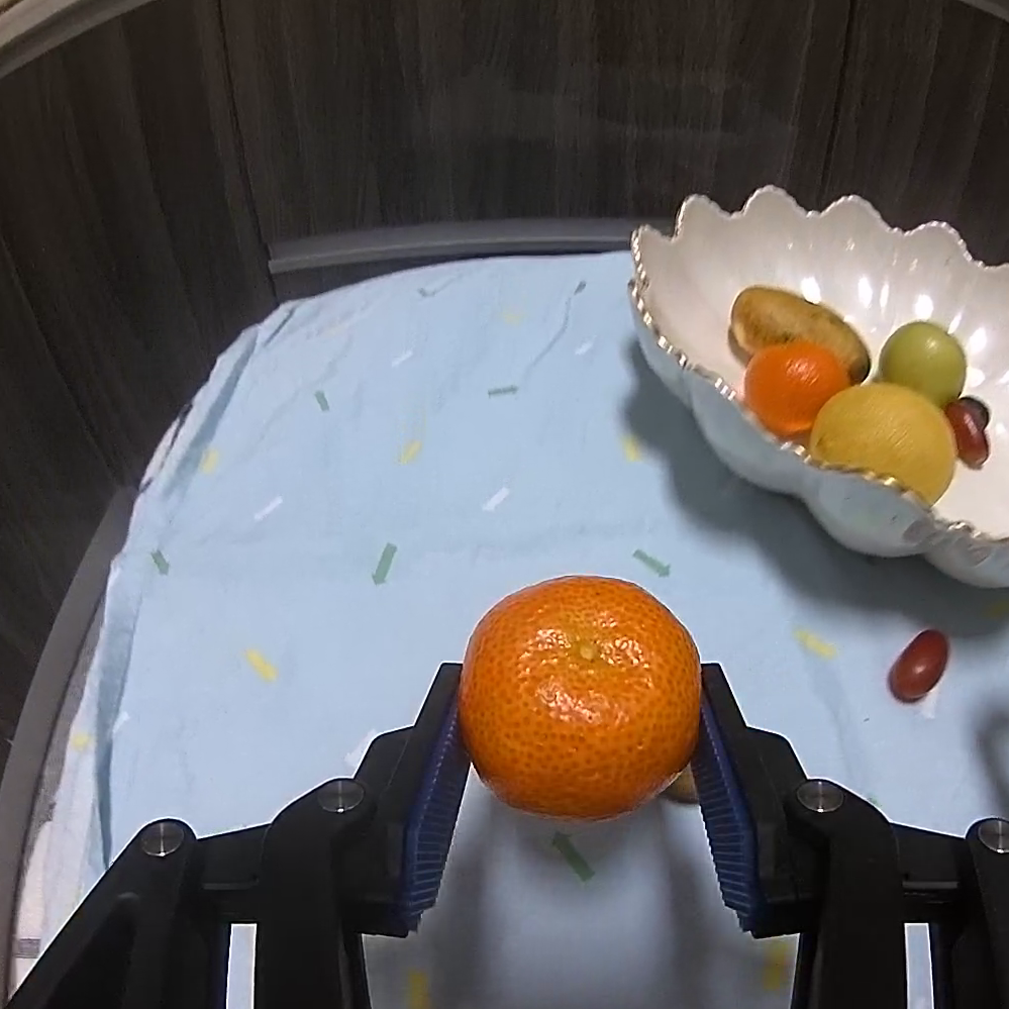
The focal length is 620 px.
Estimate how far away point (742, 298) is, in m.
0.29
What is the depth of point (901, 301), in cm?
33.2
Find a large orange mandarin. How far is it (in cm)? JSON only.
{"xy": [577, 703], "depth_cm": 9.1}
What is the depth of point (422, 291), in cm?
35.4
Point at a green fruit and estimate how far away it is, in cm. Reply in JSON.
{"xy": [919, 357], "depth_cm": 26.0}
